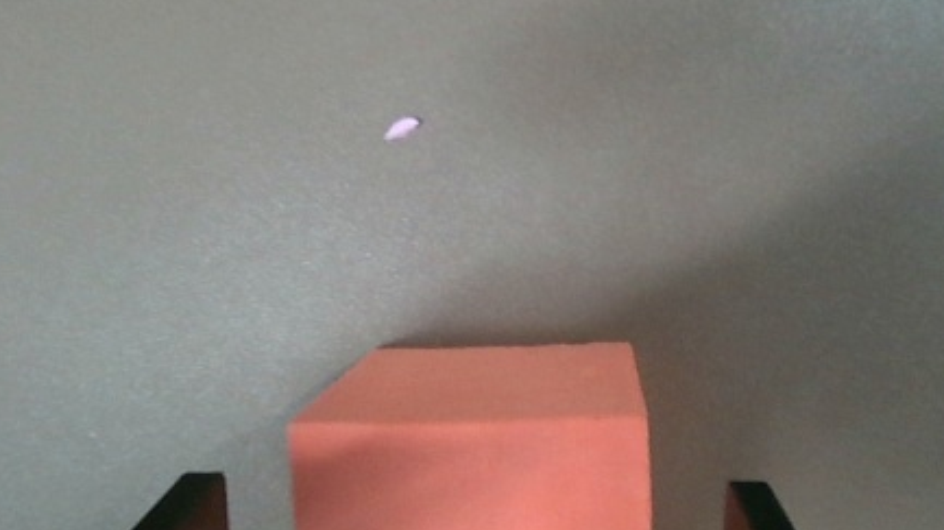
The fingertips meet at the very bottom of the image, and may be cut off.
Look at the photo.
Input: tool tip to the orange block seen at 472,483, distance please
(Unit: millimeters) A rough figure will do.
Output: 23 mm
